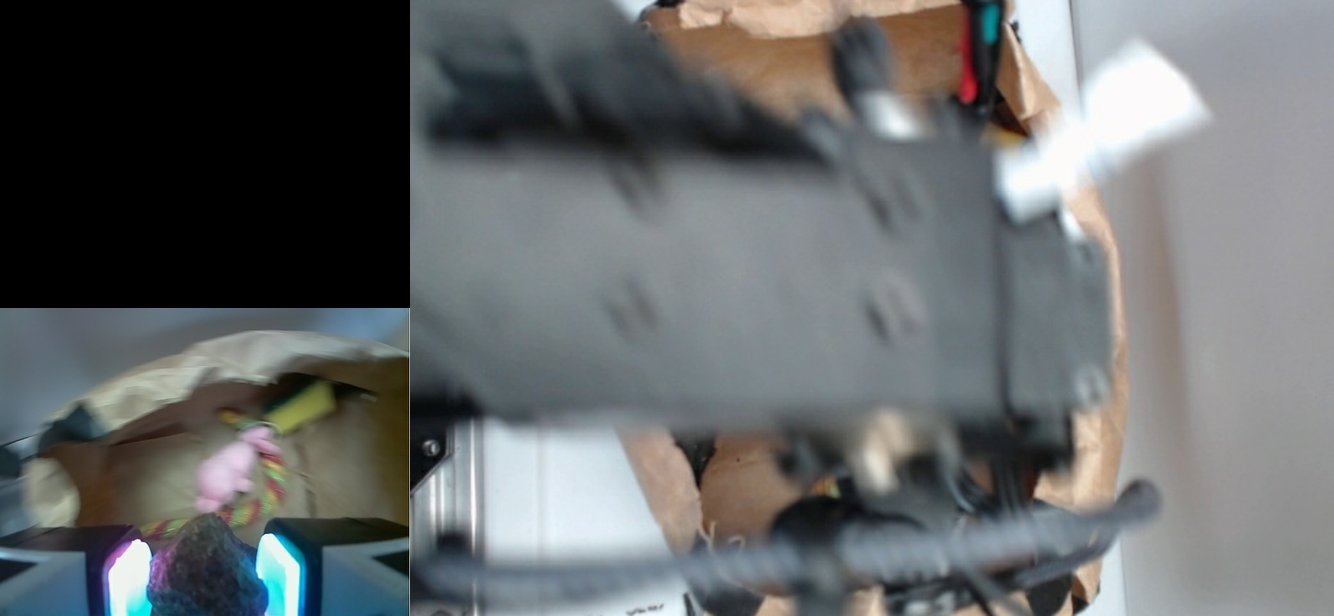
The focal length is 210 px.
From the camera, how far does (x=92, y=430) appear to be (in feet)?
0.332

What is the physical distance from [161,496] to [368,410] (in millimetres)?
211

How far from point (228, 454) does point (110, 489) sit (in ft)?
0.391

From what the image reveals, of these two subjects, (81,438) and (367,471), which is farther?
(367,471)

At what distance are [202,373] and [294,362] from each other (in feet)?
0.169

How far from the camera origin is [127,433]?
0.203m

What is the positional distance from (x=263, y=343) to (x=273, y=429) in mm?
93

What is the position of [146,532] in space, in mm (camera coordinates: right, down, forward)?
(-45, 63, 198)

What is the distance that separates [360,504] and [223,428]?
0.495 feet

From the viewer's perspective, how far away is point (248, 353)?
110 mm

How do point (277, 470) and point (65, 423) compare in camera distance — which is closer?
point (65, 423)

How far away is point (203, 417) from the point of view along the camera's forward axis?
207mm

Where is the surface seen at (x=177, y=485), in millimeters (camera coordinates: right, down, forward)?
(-17, 20, 208)

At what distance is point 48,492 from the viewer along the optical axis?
99 mm

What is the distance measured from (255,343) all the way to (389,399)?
0.118 meters

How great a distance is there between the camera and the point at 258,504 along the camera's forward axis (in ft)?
0.630

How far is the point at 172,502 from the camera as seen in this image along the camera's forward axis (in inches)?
8.10

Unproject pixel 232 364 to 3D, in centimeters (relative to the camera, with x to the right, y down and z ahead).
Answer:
(2.0, -5.2, 10.8)

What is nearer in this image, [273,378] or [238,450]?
[273,378]

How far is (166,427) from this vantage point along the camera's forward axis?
0.682 ft

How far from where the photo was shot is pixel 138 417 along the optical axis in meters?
0.106
